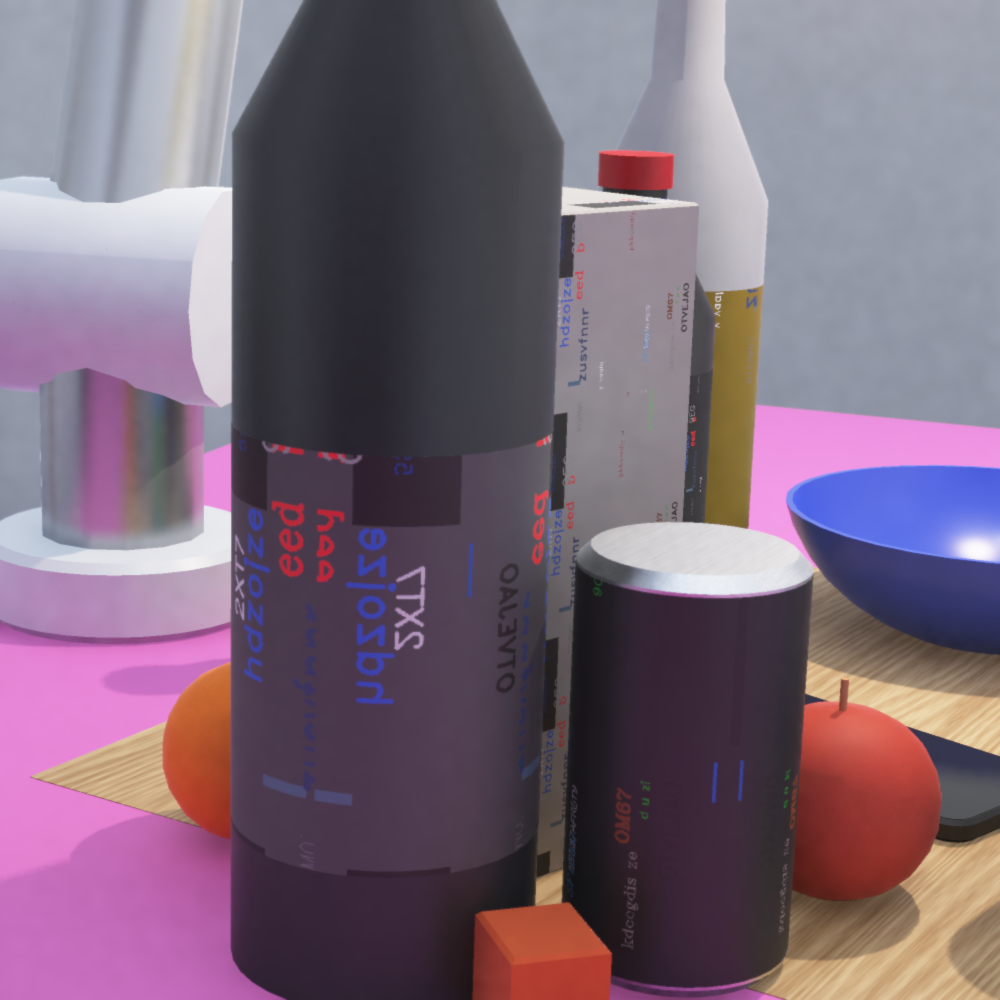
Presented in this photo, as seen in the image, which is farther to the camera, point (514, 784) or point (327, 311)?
point (514, 784)

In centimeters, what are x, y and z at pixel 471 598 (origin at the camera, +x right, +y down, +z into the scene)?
(-0.7, 2.6, 55.4)

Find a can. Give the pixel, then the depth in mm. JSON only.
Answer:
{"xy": [686, 751], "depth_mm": 569}

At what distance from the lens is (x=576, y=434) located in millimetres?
640

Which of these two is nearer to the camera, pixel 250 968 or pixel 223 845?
pixel 250 968

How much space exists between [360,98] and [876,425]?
92.6 cm

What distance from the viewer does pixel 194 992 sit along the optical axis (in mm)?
585

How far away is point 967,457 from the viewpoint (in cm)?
131.3

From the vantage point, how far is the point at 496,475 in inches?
21.66

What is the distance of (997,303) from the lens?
126.93 inches

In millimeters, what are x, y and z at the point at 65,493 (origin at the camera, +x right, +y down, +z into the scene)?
(-185, -3, 902)

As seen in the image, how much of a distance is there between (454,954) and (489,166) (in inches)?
8.37

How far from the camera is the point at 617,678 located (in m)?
0.572

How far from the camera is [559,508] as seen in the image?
640mm

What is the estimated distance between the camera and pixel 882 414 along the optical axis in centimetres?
328.7

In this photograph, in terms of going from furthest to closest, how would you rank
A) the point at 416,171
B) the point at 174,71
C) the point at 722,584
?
1. the point at 174,71
2. the point at 722,584
3. the point at 416,171

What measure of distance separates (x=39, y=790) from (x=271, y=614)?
0.673 feet

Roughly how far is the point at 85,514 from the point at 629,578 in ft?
1.296
